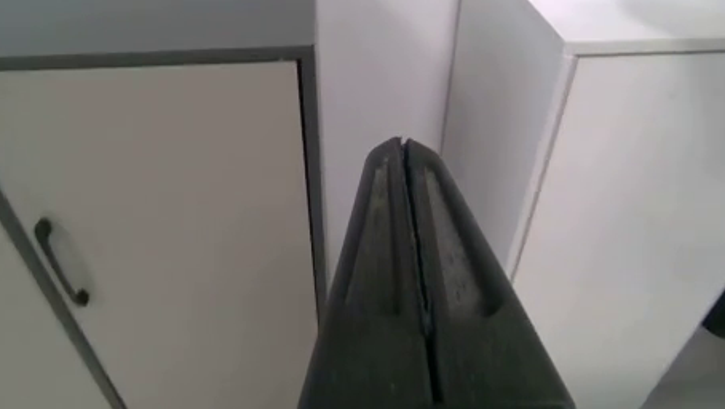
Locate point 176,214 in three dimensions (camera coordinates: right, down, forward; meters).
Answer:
(-0.153, 0.008, 0.423)

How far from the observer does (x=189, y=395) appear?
604 millimetres

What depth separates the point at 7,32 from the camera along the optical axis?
354 millimetres

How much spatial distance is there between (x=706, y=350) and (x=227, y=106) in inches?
33.86

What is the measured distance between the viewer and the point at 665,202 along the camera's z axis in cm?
45.9

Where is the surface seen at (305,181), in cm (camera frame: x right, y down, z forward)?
(-4.6, -1.9, 41.9)

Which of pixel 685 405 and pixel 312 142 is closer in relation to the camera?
pixel 312 142

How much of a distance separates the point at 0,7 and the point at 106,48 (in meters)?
0.131

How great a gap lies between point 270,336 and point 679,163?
415 millimetres

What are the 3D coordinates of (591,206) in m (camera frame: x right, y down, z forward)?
(0.201, 0.002, 0.455)

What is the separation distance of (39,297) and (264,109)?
0.957 ft

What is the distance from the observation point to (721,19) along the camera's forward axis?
375mm

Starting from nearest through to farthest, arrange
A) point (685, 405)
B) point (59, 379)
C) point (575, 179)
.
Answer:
point (575, 179) < point (59, 379) < point (685, 405)

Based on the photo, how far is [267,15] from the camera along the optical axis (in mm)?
375

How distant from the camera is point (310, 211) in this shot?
441mm

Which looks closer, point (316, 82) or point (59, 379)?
point (316, 82)

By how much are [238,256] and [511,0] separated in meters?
0.326

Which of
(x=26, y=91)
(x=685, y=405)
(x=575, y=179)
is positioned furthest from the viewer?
(x=685, y=405)

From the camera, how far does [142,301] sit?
0.489 meters

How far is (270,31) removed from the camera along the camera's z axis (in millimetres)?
354

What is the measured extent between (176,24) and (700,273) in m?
0.547

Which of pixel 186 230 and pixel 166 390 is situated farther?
pixel 166 390

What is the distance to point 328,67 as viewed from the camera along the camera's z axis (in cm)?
63.5
